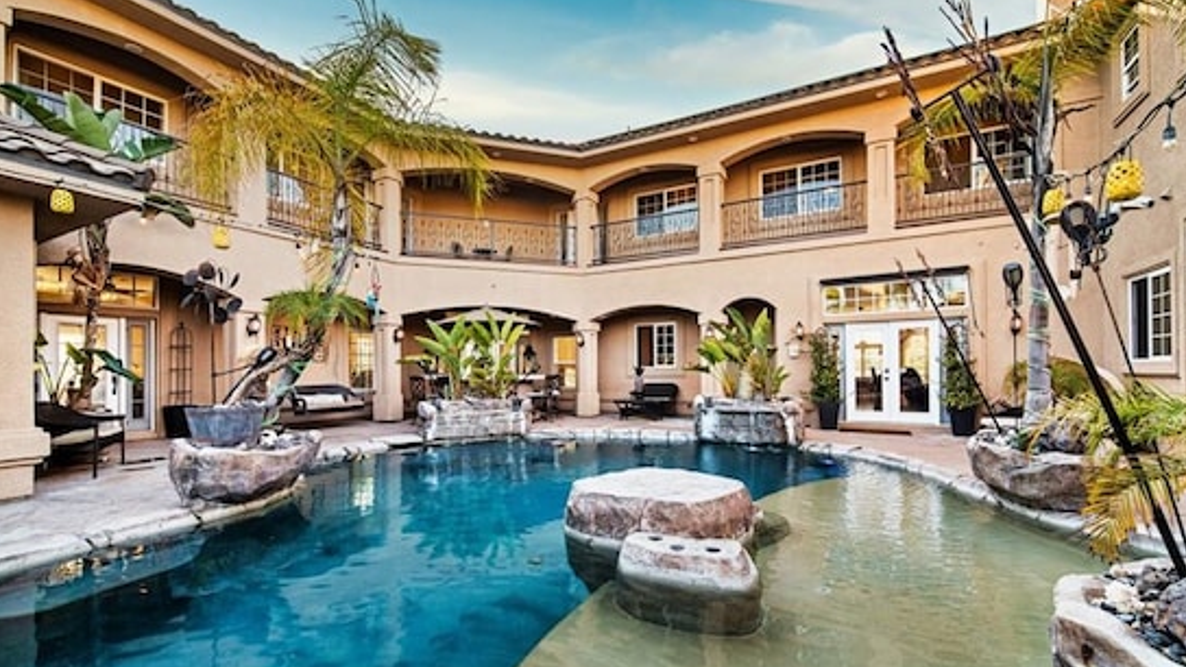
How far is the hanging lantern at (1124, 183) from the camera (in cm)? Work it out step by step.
Endpoints: (1124, 158), (1124, 202)
Real size ≈ 31.8 cm
Size in pixels = 202 - 158 = 44 px
Focal length ≈ 600 px
Distance from the camera = focal length * real size / size in pixels = 600 * 31.8 / 44 = 433.6 cm
